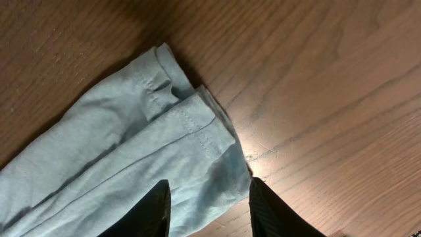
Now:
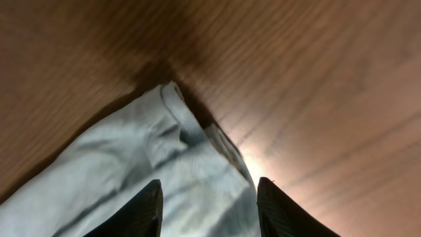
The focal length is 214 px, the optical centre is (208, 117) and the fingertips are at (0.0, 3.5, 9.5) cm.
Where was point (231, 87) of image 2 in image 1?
[218, 52]
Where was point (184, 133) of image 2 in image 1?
[175, 89]
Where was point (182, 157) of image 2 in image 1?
[174, 108]
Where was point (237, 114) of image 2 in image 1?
[224, 79]
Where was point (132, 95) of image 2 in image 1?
[130, 58]
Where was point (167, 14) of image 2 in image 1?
out of view
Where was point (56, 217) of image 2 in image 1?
[62, 169]
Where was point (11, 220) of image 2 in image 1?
[23, 171]
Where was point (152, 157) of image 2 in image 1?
[147, 111]
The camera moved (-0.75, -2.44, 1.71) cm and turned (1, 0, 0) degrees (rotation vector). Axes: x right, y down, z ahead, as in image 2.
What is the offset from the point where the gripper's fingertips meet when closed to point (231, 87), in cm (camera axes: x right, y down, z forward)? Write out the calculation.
In image 1: (218, 52)
Lens distortion: small
Corrected for the turn = (218, 52) rotated by (-1, 0, 0) degrees = (218, 56)
Shift in y = 56 - 87 = -31 px
Pixels from centre = 56 - 117 = -61 px
Depth = (focal length × move down - pixels from centre × move ahead) / shift = (214 × (-2.44) - (-61) × 1.71) / (-31) = (-522.16 - (-104.31)) / (-31) = -417.85 / (-31) = 13.5 cm
Right of the camera = (x - centre x) × depth / focal length = (231 - 208) × 13.5 / 214 = 1.5 cm
Down from the camera = (y - centre y) × depth / focal length = (87 - 117) × 13.5 / 214 = -1.9 cm
Offset = (right, down, depth) - fingertips = (1.5, -1.9, 13.5) - (0.0, 3.5, 9.5) = (1.5, -5.4, 4.0) cm
Is that point where the fingertips would close? no
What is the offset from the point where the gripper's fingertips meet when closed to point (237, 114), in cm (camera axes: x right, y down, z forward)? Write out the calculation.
In image 1: (224, 79)
Lens distortion: small
Corrected for the turn = (224, 79) rotated by (-1, 0, 0) degrees = (224, 83)
Shift in y = 83 - 114 = -31 px
Pixels from centre = 83 - 117 = -34 px
Depth = (focal length × move down - pixels from centre × move ahead) / shift = (214 × (-2.44) - (-34) × 1.71) / (-31) = (-522.16 - (-58.14)) / (-31) = -464.02 / (-31) = 15.0 cm
Right of the camera = (x - centre x) × depth / focal length = (237 - 208) × 15.0 / 214 = 2.0 cm
Down from the camera = (y - centre y) × depth / focal length = (114 - 117) × 15.0 / 214 = -0.2 cm
Offset = (right, down, depth) - fingertips = (2.0, -0.2, 15.0) - (0.0, 3.5, 9.5) = (2.0, -3.7, 5.5) cm
Is that point where the fingertips would close? no
